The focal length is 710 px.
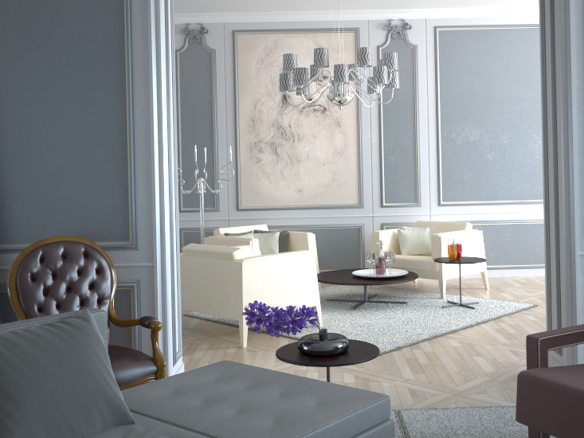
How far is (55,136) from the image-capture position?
3586 mm

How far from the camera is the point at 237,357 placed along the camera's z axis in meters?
4.34

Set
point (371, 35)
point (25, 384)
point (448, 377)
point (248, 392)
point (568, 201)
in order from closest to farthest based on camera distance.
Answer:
1. point (25, 384)
2. point (248, 392)
3. point (568, 201)
4. point (448, 377)
5. point (371, 35)

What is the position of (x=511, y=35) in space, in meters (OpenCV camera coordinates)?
(2.25, -1.88, 7.03)

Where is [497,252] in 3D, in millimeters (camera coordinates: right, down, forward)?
(2105, 347, 7174)

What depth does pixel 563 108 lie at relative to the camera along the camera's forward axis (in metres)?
3.50

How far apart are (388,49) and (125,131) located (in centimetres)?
415

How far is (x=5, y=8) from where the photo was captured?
356 cm

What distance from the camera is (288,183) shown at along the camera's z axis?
23.6ft

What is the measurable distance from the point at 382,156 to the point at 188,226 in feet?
6.90

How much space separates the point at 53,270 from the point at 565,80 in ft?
8.72

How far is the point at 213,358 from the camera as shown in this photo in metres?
4.34

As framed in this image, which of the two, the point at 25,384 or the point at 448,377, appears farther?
the point at 448,377

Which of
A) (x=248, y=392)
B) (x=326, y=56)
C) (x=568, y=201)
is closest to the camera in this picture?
(x=248, y=392)

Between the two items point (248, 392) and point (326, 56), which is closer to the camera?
point (248, 392)

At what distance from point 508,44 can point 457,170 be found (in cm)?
140

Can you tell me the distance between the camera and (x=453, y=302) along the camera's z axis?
5.76m

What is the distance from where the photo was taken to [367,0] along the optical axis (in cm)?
659

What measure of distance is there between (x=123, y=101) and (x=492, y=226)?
184 inches

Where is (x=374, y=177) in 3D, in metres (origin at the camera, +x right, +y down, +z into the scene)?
(0.84, -0.42, 7.17)

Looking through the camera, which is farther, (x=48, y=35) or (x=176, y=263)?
(x=176, y=263)

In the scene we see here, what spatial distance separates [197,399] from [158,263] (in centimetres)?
133

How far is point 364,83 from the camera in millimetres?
7110
